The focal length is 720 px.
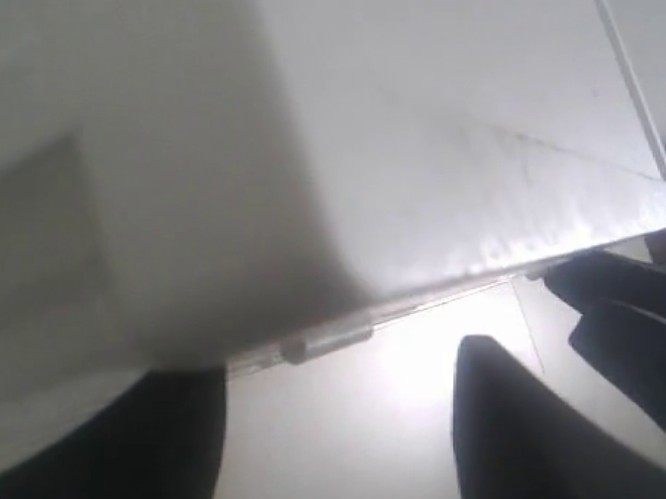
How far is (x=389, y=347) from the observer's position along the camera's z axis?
22.20 inches

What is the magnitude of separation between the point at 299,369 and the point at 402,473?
12.1 centimetres

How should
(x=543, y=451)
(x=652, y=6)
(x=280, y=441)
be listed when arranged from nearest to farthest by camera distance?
(x=543, y=451), (x=280, y=441), (x=652, y=6)

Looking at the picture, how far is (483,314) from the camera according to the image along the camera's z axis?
0.757 m

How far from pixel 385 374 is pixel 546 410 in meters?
0.456

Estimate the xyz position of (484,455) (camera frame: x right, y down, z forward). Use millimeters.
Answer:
(22, 29, 103)

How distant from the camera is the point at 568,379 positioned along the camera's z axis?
920 millimetres

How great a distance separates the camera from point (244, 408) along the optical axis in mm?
399

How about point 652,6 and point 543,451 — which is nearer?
point 543,451

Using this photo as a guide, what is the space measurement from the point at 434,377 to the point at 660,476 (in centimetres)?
54.3

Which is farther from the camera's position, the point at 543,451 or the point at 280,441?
the point at 280,441

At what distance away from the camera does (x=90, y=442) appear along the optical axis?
0.084m

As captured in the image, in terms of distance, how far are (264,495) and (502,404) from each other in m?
0.321

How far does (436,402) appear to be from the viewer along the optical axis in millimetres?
594

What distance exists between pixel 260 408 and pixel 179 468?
1.060 feet

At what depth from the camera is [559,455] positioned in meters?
0.079

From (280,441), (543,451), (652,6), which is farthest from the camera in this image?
(652,6)

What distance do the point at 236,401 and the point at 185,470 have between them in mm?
306

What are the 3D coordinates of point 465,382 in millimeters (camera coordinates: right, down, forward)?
(21, 21, 112)

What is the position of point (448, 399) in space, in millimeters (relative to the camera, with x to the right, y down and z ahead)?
(98, 127, 614)

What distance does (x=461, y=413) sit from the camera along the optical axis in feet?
0.377

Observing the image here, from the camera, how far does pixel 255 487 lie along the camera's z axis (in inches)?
15.24
